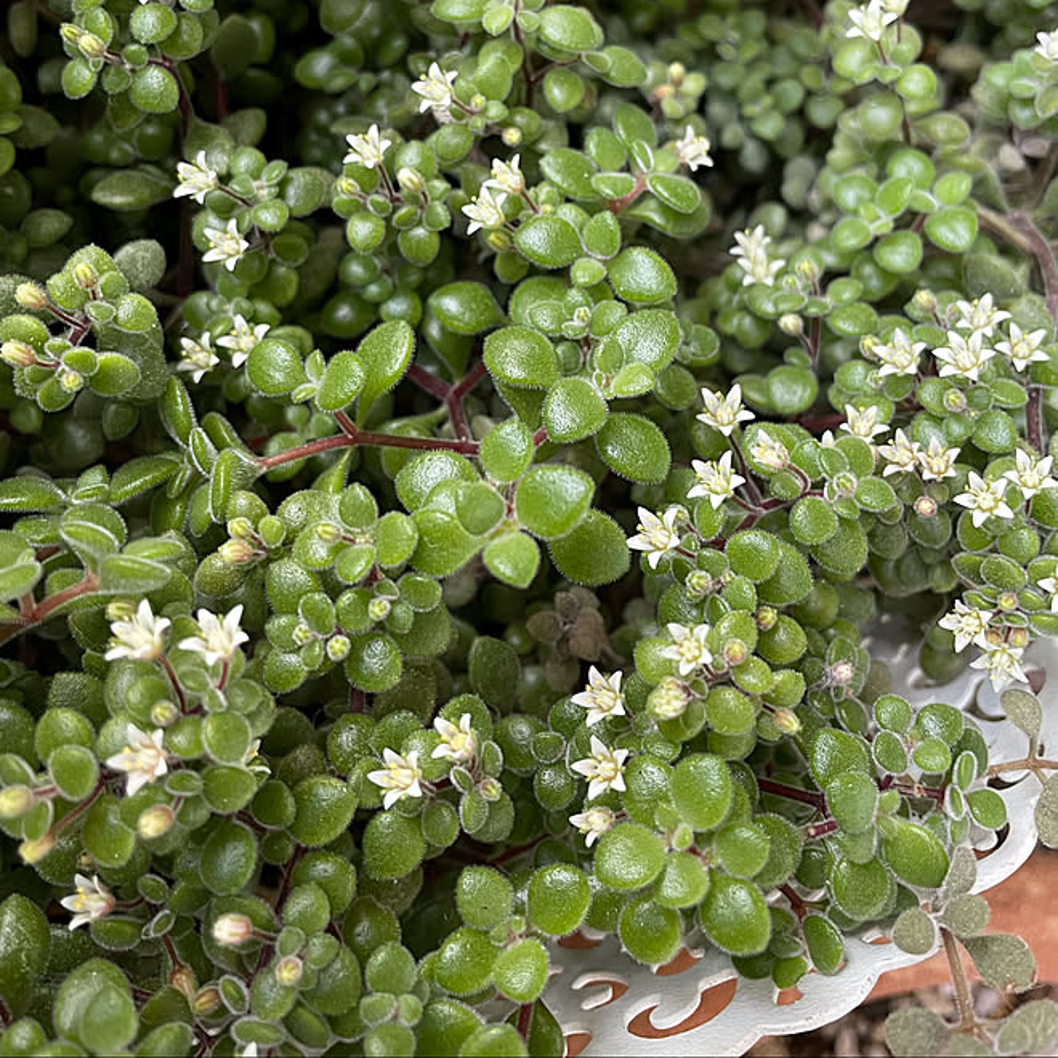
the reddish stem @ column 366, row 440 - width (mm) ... 2
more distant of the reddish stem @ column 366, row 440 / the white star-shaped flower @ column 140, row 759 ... reddish stem
